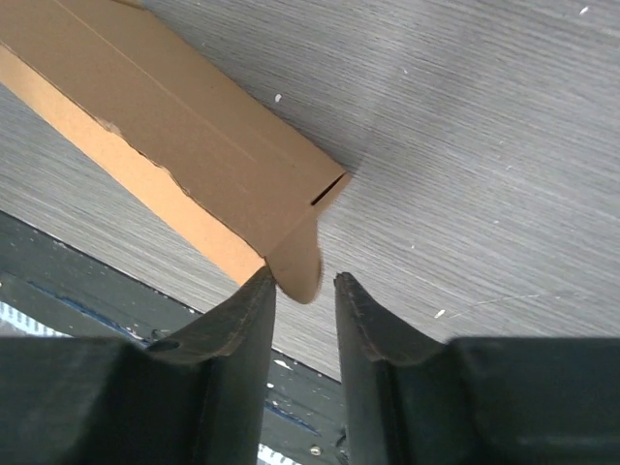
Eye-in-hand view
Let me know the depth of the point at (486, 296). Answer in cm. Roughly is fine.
26
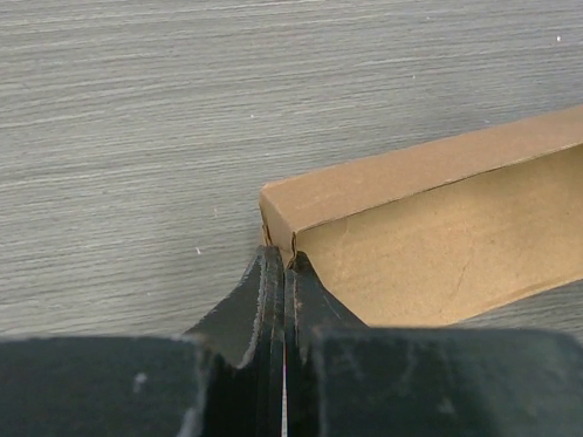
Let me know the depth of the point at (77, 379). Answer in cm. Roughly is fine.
3
